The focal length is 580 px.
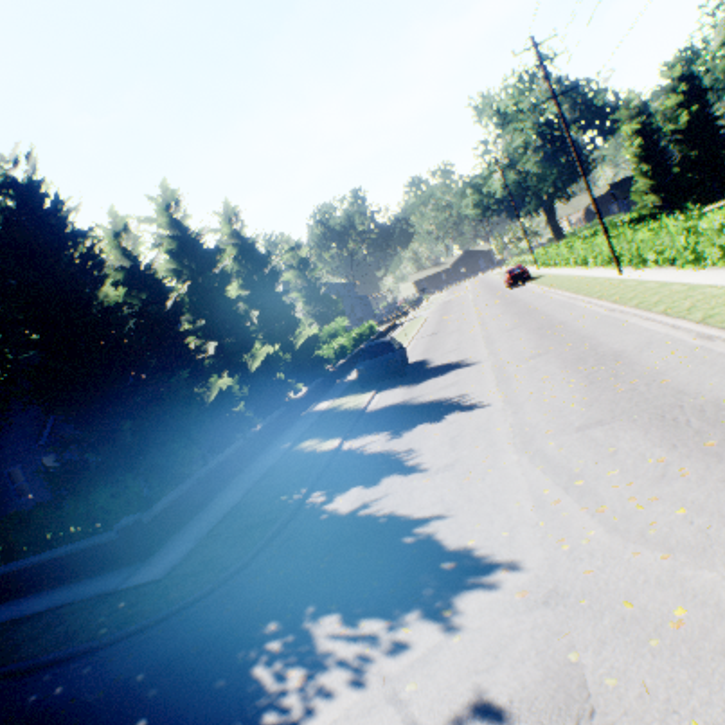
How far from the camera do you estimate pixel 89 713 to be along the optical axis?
259 inches

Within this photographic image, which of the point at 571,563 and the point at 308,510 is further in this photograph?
the point at 308,510

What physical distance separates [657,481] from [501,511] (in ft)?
6.23

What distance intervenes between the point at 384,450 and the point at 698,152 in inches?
2228

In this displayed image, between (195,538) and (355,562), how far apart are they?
16.9 ft

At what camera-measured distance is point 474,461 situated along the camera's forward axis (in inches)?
417

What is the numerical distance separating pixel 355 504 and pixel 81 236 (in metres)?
10.2

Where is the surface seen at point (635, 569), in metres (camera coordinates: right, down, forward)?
(2.55, 1.97, 5.82)

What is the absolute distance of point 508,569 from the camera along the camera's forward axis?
6592 mm

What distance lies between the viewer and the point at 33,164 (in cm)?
1433

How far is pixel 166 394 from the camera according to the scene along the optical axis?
45.4ft

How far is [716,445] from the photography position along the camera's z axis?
25.7 ft

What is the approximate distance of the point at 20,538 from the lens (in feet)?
41.9

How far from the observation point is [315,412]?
75.4 ft

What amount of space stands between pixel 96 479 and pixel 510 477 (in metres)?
9.88

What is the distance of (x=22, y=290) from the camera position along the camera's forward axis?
13.9 metres

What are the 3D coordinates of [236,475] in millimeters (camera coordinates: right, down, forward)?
(-3773, 3353, 16620)

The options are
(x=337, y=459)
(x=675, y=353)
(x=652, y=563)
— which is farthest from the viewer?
(x=337, y=459)

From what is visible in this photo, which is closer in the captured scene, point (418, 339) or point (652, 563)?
point (652, 563)

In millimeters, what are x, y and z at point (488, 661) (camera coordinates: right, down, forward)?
(1068, 2620, 5213)

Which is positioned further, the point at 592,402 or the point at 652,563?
the point at 592,402

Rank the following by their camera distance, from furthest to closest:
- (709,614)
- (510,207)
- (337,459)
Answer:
(510,207)
(337,459)
(709,614)

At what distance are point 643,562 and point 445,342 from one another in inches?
975
